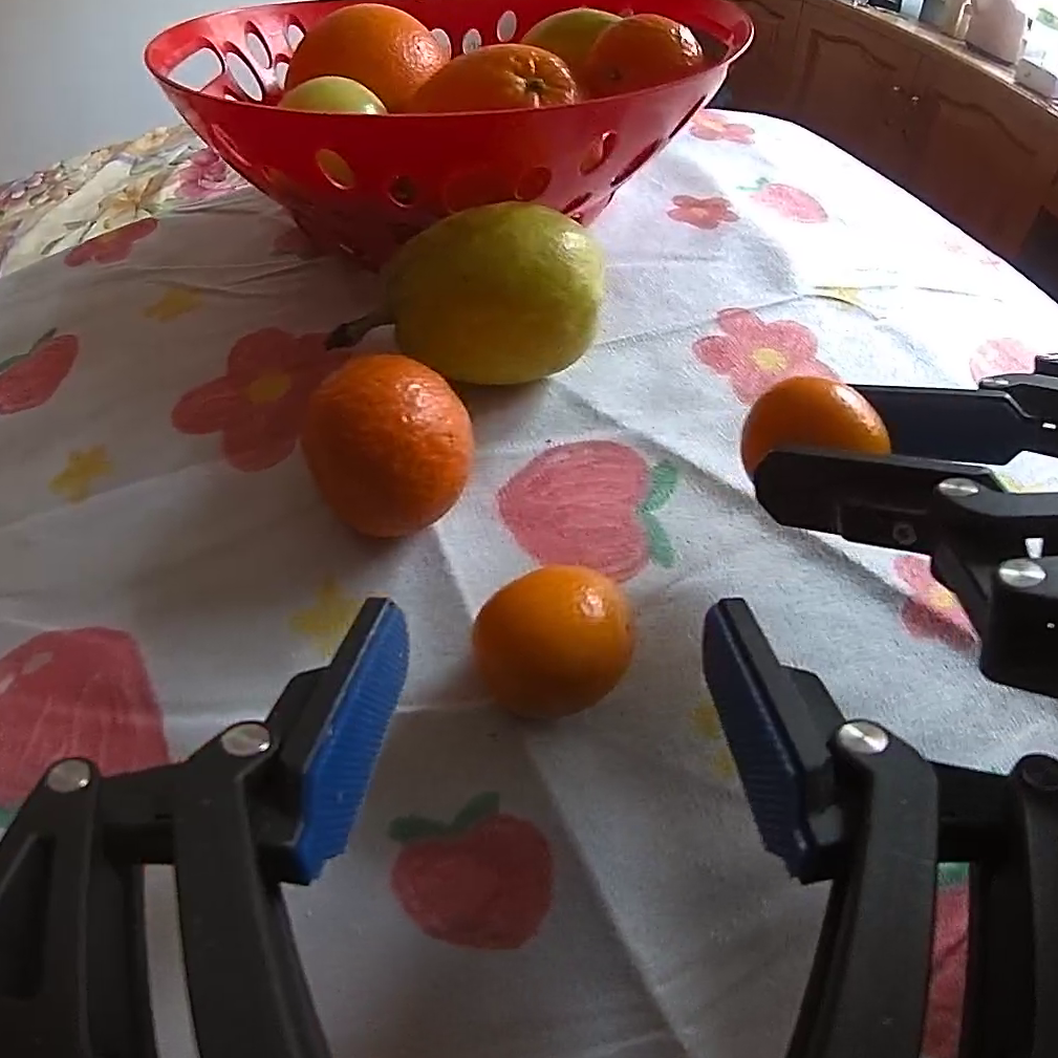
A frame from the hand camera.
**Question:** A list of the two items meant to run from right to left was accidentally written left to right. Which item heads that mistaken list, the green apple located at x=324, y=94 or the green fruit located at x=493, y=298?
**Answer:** the green apple

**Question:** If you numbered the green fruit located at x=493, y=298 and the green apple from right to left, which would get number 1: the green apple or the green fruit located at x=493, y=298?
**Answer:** the green fruit

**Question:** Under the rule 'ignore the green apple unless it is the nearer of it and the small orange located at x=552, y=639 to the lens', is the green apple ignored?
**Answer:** yes

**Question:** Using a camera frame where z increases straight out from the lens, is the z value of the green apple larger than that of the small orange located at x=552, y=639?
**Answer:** yes

